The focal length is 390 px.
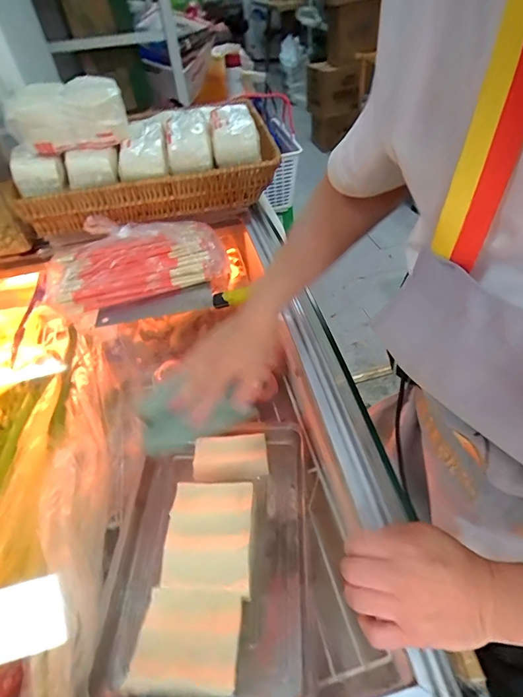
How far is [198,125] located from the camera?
616 millimetres

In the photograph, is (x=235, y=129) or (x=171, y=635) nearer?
(x=171, y=635)

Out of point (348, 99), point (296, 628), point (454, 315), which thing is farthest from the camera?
point (348, 99)

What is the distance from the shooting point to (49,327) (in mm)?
938

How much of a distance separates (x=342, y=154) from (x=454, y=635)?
39.3 centimetres

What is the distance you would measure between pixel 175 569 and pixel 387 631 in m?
0.33

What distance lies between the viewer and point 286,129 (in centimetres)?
135.5

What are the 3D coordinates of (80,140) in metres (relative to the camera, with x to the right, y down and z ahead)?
(-0.256, -0.294, 0.556)

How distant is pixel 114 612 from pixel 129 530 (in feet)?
0.36

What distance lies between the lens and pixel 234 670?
1.470ft

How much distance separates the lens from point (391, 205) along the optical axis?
1.357ft

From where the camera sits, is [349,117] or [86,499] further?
[349,117]

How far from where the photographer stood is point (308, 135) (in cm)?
245.4

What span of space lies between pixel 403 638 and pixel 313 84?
2.60 meters

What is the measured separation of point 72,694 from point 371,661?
13.78 inches

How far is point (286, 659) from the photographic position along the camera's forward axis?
49.4 cm

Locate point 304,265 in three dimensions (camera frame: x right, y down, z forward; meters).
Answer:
(0.047, -0.091, 0.429)

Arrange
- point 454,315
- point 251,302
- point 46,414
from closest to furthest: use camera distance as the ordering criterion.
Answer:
point 454,315
point 251,302
point 46,414

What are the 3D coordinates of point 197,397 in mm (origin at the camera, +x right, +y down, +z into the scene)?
(-73, 55, 447)

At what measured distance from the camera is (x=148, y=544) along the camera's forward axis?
24.38 inches

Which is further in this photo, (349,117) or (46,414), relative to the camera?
(349,117)

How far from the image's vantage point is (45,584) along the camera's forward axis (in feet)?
2.82

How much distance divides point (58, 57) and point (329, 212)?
756 mm
